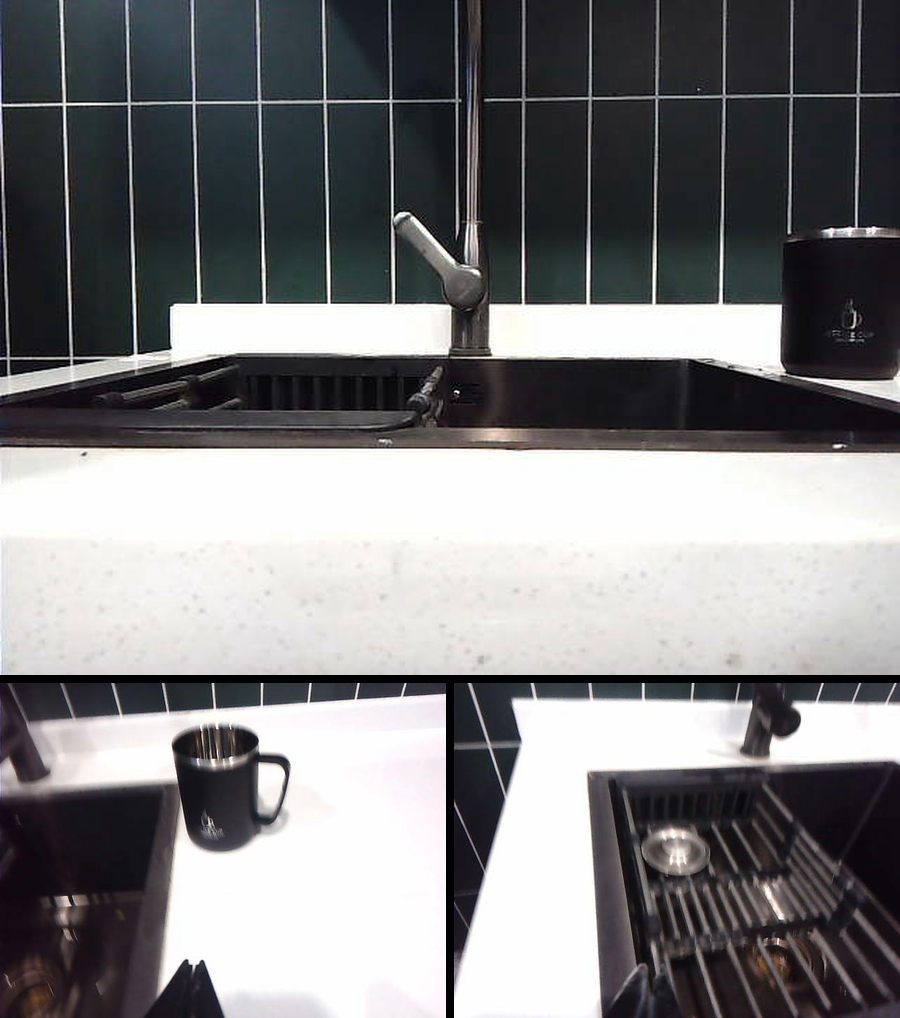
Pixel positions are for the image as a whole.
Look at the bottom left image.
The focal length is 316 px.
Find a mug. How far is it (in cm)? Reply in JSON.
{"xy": [222, 788], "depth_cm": 29.2}
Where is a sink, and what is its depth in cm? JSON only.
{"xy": [84, 843], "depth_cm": 49.8}
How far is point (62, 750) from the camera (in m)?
0.542
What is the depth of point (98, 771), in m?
0.503
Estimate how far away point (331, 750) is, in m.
0.519
